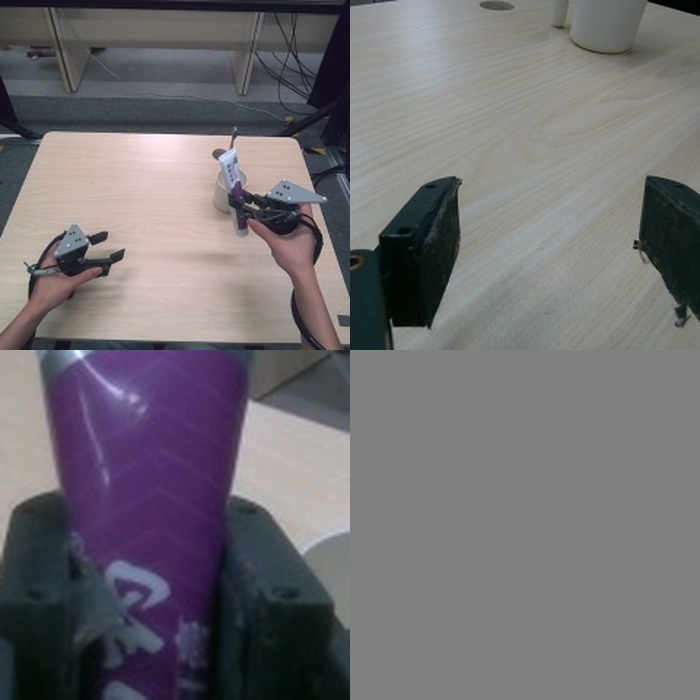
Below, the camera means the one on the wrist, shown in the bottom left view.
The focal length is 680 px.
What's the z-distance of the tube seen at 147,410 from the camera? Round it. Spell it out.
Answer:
three inches
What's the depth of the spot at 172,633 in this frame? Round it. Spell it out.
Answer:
three inches
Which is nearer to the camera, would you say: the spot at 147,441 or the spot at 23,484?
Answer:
the spot at 147,441
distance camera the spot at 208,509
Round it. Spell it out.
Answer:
three inches
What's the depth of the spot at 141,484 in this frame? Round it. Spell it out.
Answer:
three inches
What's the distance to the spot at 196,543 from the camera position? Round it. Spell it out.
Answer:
three inches
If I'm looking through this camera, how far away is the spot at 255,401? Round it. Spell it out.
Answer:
seventy-five inches
